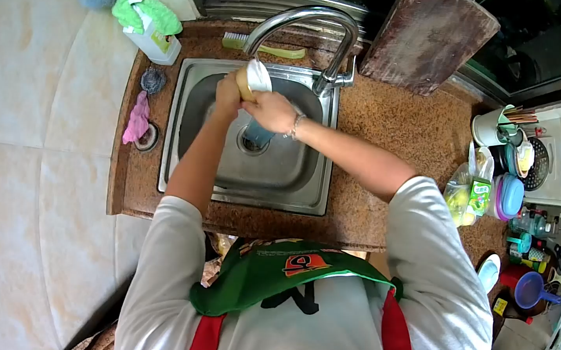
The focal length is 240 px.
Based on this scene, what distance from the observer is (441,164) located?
630 mm

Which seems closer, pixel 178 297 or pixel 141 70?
pixel 178 297

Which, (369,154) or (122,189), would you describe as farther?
(122,189)

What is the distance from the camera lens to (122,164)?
1.833 feet

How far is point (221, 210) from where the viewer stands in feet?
1.96

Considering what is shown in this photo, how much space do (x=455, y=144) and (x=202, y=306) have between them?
83.0cm

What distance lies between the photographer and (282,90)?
0.67 meters

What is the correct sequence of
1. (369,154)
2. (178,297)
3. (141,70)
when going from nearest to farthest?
(178,297)
(369,154)
(141,70)

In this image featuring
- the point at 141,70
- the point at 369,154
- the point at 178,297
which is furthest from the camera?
the point at 141,70

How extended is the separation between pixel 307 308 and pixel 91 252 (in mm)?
541

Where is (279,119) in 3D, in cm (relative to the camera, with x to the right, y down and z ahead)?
(-0.1, -9.5, 40.3)

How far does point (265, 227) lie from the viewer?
60.0 cm

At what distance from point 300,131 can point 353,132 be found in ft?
0.93

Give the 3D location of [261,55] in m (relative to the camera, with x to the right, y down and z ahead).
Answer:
(-0.047, -0.333, 0.609)

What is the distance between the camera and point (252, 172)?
824 millimetres

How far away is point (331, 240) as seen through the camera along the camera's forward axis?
0.61 metres

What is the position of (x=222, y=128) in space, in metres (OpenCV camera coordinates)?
(-0.105, -0.087, 0.427)

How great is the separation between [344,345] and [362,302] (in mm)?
62

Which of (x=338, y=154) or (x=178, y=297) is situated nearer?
(x=178, y=297)

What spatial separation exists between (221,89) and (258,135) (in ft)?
1.17

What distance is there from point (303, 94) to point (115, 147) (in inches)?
22.59

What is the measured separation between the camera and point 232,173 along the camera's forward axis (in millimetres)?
809

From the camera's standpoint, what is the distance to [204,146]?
15.11 inches
